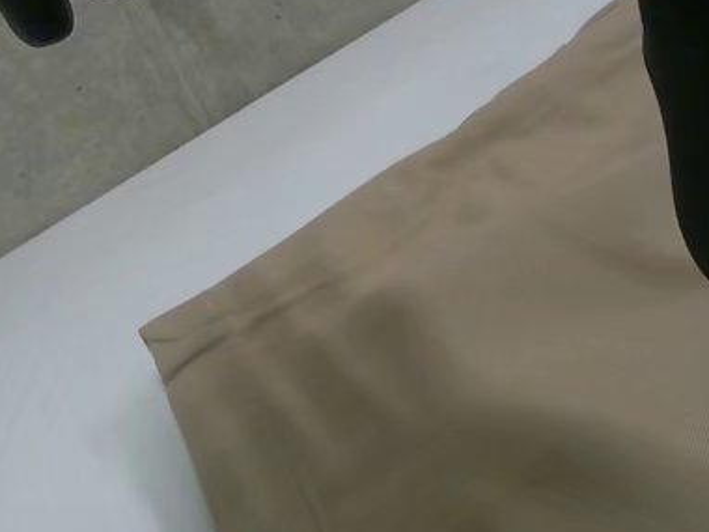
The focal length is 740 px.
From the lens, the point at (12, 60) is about 22.2 inches away.
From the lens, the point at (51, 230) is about 23.9 inches away.
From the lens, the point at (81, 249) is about 21.5 inches away.
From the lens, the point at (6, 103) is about 22.5 inches away.
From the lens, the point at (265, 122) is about 23.8 inches away.
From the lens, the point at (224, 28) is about 25.2 inches away.
